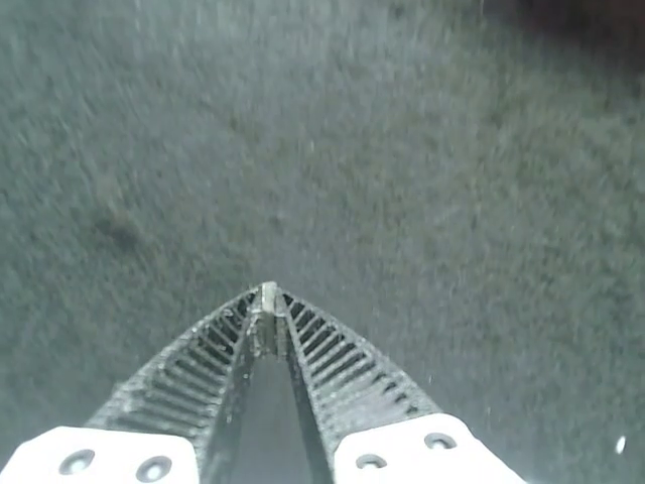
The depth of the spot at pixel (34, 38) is 0.158 metres.
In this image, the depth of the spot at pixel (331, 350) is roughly 0.102 metres.
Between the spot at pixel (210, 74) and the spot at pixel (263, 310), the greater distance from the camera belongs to the spot at pixel (210, 74).
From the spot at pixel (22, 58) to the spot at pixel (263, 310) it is 0.124 metres.
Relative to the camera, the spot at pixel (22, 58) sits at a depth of 0.157 metres.
